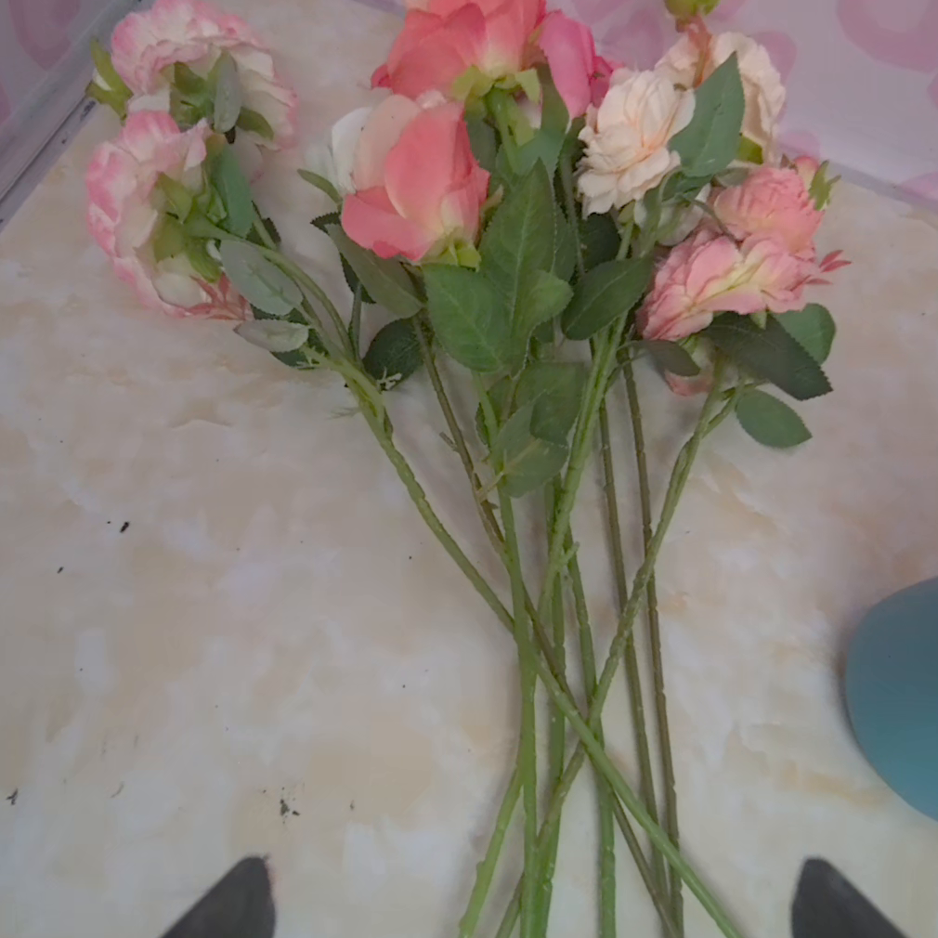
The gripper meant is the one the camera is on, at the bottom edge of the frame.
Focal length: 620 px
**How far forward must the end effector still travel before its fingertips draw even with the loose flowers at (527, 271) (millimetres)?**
225 millimetres

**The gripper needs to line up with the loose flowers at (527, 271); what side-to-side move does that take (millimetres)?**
4 millimetres to the right

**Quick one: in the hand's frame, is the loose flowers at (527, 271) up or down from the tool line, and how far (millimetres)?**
64 millimetres up

